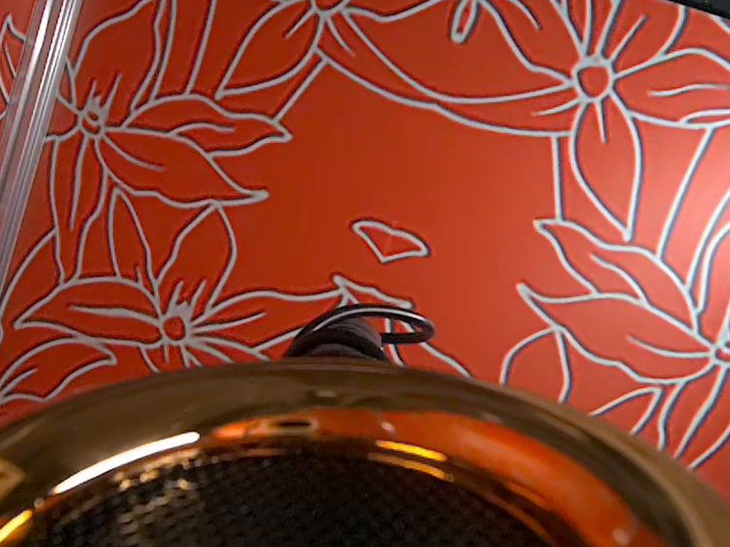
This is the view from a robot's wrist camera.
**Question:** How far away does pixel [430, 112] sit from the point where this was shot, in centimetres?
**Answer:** 74.4cm

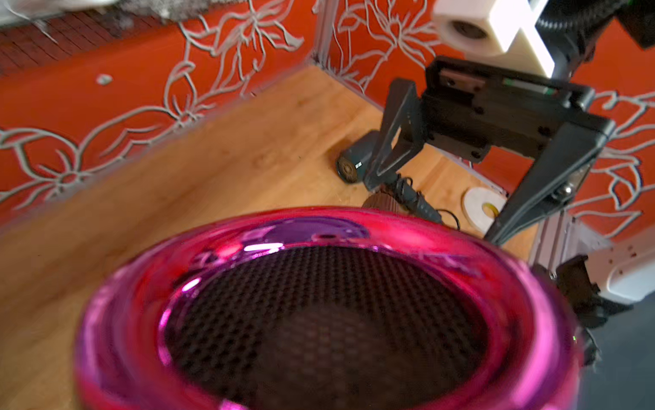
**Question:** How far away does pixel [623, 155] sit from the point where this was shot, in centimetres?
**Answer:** 60.0cm

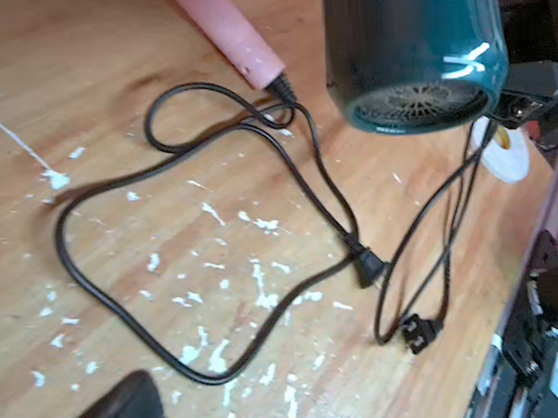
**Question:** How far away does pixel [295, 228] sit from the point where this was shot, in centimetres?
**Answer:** 43.1cm

